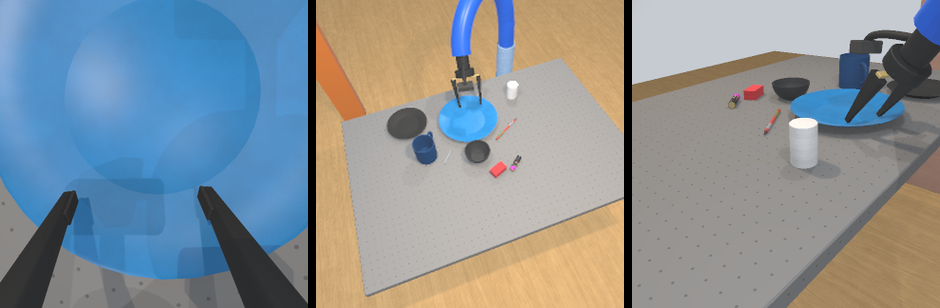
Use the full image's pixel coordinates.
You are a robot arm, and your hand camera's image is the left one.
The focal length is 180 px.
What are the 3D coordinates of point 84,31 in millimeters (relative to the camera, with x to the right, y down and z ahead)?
(-52, -89, 137)

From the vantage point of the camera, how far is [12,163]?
115 mm

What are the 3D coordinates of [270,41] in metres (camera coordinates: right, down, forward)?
(0.074, -0.072, 0.133)

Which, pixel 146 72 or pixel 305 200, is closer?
pixel 305 200

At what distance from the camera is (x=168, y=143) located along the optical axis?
0.432 feet

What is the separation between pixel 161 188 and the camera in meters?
0.130

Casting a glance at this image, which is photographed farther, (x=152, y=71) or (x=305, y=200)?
(x=152, y=71)

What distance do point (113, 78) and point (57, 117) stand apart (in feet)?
0.167

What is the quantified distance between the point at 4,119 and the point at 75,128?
0.156ft

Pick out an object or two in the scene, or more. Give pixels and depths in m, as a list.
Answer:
- plate (165,107): 0.134 m

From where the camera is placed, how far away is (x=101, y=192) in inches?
4.97

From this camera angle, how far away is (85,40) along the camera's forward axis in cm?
13.7

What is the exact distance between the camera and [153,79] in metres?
0.135

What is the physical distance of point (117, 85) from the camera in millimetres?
135

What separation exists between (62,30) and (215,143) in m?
0.136

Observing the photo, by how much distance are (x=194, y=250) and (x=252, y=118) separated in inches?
3.83

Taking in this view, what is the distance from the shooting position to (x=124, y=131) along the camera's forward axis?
0.435 ft
